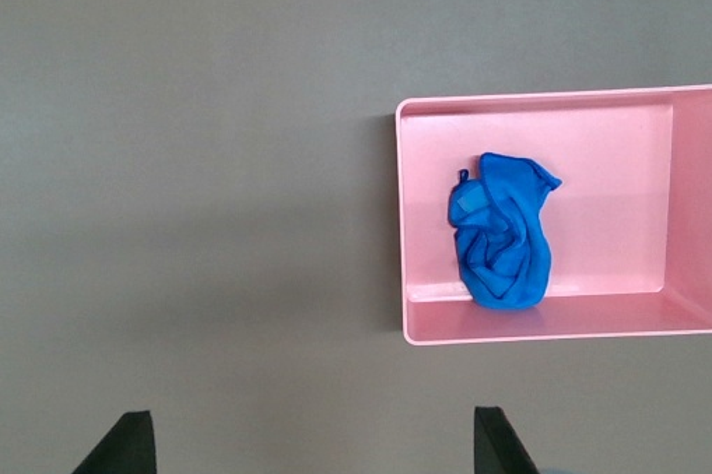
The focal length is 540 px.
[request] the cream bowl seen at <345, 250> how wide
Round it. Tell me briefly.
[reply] I can't spot any cream bowl.
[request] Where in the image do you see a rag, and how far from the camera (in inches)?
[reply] <504, 231>, 23 in
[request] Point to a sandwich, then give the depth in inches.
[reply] The camera can't see the sandwich from here.
